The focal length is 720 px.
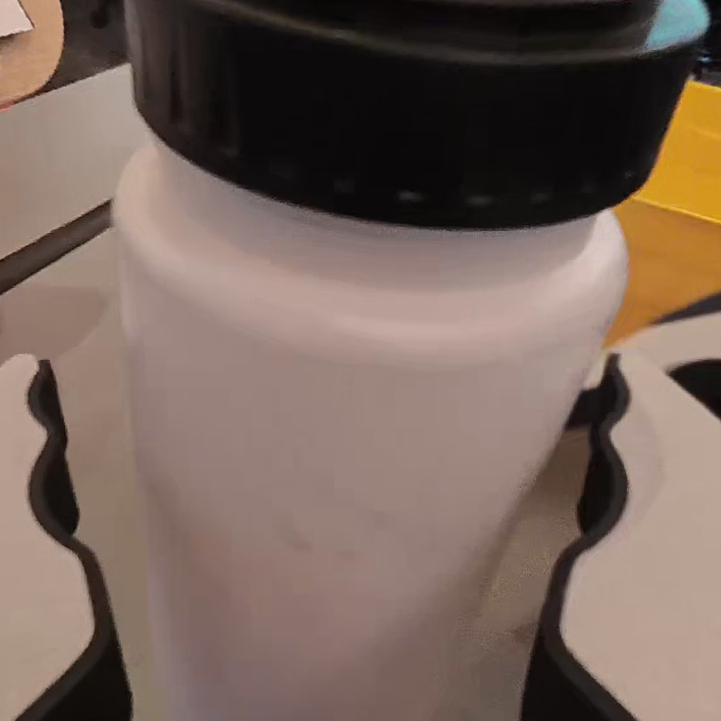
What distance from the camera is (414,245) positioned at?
7.6cm

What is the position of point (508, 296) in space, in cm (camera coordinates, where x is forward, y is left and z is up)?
(8.2, -1.6, 0.7)

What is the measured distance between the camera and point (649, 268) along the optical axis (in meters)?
0.337

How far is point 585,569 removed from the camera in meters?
0.079

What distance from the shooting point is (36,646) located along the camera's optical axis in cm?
6.8

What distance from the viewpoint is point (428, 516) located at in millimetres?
98

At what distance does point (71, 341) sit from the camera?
0.351 metres

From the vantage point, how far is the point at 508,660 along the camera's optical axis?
0.248 m

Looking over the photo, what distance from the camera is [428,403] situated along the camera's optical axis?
0.275 feet

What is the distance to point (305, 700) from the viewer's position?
125 millimetres
